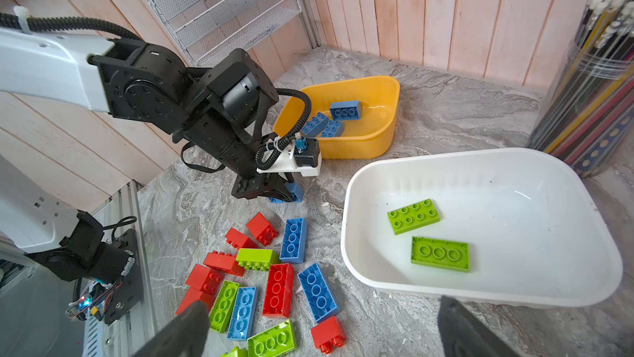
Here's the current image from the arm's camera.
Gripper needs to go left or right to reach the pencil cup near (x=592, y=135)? I'm going with right.
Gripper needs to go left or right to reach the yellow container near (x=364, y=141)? I'm going with right.
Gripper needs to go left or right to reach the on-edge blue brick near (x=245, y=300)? I'm going with left.
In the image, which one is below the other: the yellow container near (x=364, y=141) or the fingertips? In the image, the fingertips are below the yellow container near (x=364, y=141).
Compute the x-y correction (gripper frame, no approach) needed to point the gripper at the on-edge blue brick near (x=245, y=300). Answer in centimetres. Move the gripper 10.7 centimetres to the left and 22.1 centimetres down.
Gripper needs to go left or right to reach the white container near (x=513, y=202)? I'm going with right.
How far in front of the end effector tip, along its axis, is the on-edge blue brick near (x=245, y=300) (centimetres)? 17.6 centimetres in the pointing direction.
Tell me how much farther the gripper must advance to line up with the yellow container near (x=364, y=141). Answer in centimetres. About 30.6 centimetres.
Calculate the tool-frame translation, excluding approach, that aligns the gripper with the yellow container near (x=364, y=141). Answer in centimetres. Aligning the claw with the yellow container near (x=364, y=141) in the gripper frame takes 7.8 centimetres to the right and 3.4 centimetres down.
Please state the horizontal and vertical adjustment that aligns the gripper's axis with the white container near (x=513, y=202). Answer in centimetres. The in-plane displacement from the gripper axis to the white container near (x=513, y=202) amounts to 25.4 centimetres to the right and 7.4 centimetres down.
